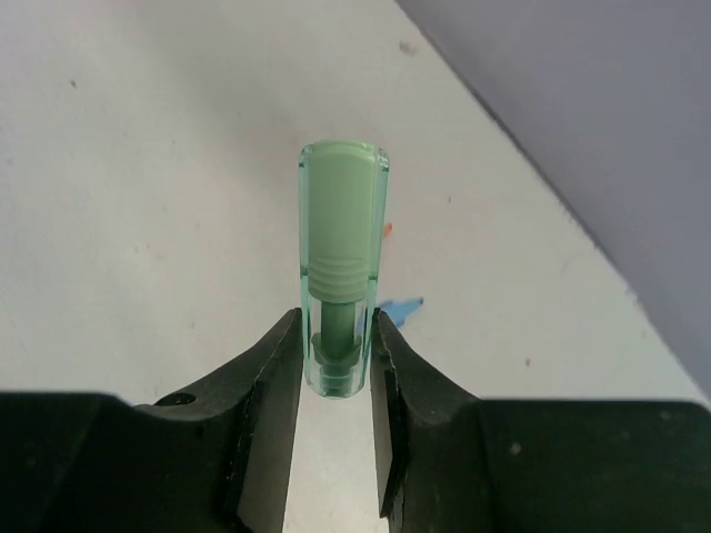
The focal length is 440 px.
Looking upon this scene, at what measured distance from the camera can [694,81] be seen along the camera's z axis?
1.546ft

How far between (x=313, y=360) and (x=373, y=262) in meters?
0.038

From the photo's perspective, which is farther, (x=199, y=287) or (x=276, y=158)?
(x=276, y=158)

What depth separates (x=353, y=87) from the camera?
55.0 centimetres

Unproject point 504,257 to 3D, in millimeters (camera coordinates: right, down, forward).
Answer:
(176, -19, 514)

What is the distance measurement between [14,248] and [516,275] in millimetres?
480

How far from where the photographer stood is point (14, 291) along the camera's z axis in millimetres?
313

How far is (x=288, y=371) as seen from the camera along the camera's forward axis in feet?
0.356

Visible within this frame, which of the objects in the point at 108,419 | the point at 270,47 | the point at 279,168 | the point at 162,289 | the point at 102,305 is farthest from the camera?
the point at 270,47

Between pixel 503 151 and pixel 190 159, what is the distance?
1.367ft

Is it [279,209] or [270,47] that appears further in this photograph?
[270,47]

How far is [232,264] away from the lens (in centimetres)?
38.5

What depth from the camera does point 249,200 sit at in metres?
0.420

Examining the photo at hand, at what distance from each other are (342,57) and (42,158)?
0.371 metres

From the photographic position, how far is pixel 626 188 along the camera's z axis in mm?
565

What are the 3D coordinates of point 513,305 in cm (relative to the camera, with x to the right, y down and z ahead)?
(17.6, 3.7, 48.5)

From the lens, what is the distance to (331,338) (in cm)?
13.9

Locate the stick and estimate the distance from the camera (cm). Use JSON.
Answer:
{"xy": [339, 255], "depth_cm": 13.2}
